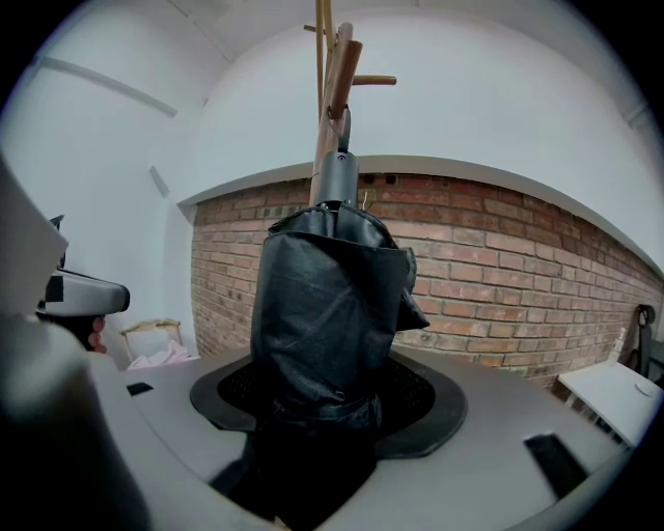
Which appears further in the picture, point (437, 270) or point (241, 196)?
point (241, 196)

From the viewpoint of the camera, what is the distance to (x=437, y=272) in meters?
0.439

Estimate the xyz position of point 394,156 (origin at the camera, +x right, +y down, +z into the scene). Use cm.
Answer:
(16.4, -28.8, 34.8)

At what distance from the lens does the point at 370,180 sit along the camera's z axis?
0.504 meters

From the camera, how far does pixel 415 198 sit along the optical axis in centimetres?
45.8

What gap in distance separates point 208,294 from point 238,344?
1.219ft

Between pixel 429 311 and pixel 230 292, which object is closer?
pixel 429 311

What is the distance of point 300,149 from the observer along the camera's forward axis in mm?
428

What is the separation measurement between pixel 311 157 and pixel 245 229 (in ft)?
1.576

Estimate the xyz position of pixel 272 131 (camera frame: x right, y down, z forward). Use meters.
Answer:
(-0.228, -0.511, 0.468)

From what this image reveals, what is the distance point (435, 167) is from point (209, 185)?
3.011 ft

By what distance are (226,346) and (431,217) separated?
1.188m

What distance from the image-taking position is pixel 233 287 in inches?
28.49

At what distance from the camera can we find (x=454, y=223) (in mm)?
418

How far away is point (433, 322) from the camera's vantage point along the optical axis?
43.9 cm

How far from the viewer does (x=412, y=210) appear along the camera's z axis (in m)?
0.463

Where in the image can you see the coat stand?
(334, 74)

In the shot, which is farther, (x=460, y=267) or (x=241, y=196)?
(x=241, y=196)

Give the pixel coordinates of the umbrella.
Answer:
(327,302)
